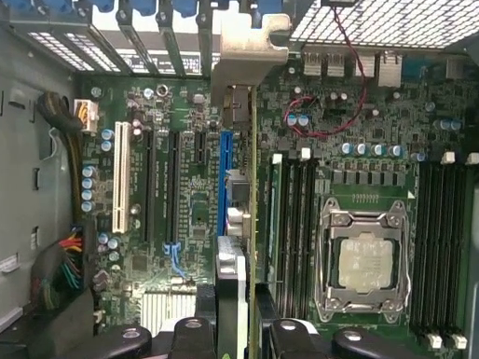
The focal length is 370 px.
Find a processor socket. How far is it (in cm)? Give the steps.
Position in the image: (362, 265)
Endpoints: (361, 312), (364, 212)
Size in pixels = sqrt((364 - 361)**2 + (312 - 212)**2) = 100 px
Actual size ~ 8.3 cm
Distance from the camera = focal length * actual size / size in pixels = 370 * 8.3 / 100 = 30.7 cm
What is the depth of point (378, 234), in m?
0.30
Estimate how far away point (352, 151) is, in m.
0.30
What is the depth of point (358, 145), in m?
0.29
